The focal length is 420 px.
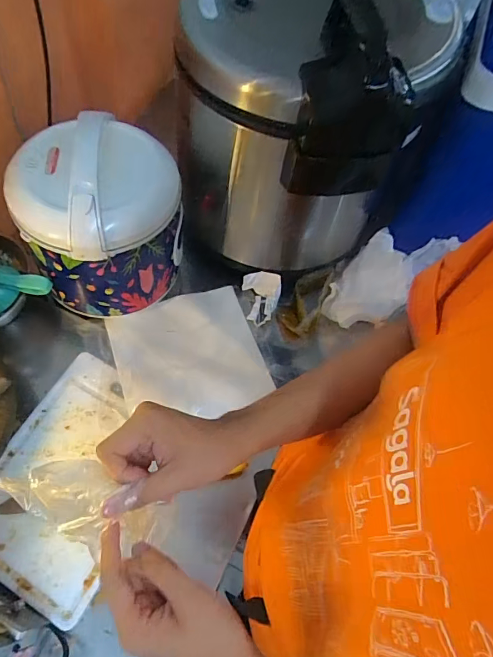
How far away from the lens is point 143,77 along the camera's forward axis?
1.268 metres

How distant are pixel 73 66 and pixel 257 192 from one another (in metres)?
0.737

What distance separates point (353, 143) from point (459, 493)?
1.504 ft

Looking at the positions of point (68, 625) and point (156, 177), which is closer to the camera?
point (68, 625)

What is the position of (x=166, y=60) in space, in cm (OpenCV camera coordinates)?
(-23.9, -74.9, 127.7)

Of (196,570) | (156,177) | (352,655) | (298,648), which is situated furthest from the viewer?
(156,177)

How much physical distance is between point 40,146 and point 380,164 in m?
0.485

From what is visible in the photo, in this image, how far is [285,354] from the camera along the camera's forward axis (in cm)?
77.7

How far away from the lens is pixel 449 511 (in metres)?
0.218

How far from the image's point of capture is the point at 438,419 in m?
0.251

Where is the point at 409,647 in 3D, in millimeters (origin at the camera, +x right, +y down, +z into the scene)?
(82, 162, 206)

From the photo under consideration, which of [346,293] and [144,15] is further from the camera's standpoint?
[144,15]

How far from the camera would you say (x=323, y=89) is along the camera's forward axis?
53.3 centimetres

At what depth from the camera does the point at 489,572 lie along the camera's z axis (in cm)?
18.9

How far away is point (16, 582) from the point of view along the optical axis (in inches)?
20.67

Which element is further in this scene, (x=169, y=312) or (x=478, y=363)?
(x=169, y=312)

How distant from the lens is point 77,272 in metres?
0.635

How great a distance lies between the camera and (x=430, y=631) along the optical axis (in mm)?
199

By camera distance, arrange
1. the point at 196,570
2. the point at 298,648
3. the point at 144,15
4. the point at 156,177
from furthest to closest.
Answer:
1. the point at 144,15
2. the point at 156,177
3. the point at 196,570
4. the point at 298,648

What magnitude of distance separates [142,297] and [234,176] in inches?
9.72

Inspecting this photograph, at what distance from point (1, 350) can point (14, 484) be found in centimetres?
50.0

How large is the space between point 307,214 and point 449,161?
222mm

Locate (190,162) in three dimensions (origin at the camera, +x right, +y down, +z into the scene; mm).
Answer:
(-100, -276, 745)
